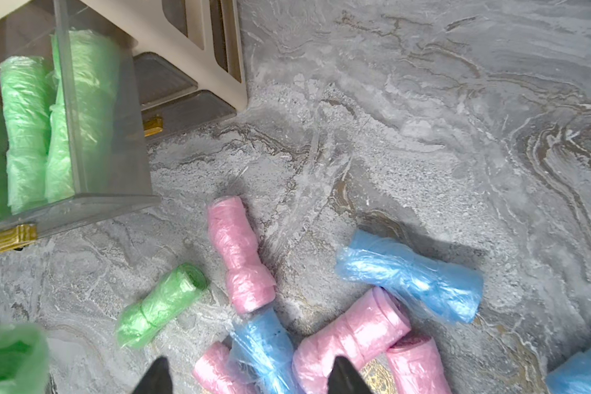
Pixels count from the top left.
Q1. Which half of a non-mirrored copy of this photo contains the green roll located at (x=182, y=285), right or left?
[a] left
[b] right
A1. [a]

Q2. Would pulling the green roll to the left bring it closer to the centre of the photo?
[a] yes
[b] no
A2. [b]

